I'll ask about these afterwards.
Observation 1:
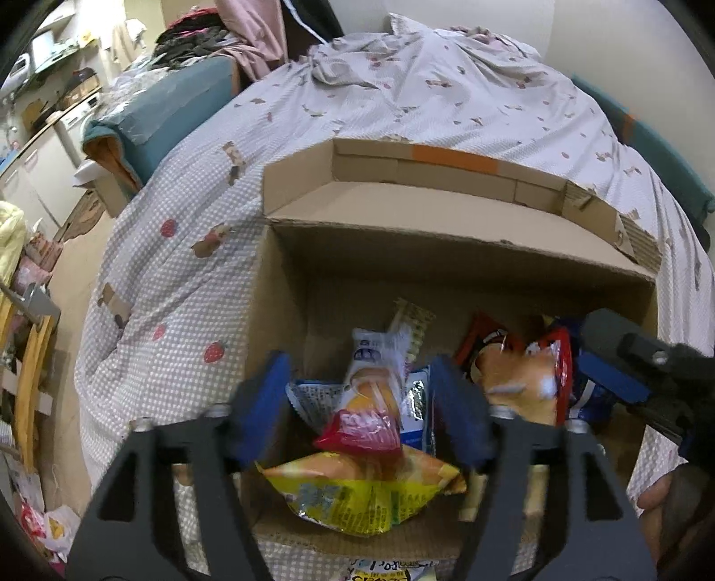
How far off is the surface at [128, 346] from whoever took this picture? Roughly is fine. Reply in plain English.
It's roughly 0.24 meters from the lens.
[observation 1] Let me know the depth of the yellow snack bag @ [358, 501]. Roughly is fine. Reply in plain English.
Approximately 0.10 meters.
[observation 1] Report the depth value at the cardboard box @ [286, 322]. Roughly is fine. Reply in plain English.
Its depth is about 0.17 meters.
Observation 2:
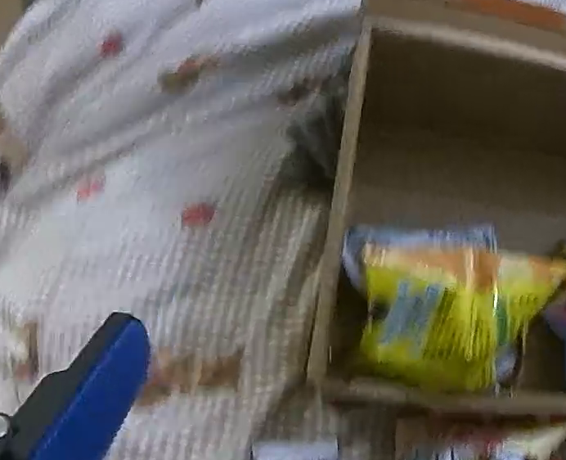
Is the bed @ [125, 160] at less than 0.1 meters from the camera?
No
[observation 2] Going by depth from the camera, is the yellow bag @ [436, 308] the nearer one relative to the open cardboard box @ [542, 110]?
Yes
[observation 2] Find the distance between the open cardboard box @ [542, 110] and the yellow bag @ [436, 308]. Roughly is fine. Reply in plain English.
0.16 meters or so.
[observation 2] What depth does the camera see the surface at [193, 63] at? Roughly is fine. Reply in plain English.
The surface at [193, 63] sits about 0.39 meters away.
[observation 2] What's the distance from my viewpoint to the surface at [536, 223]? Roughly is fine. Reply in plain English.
I'd estimate 0.32 meters.
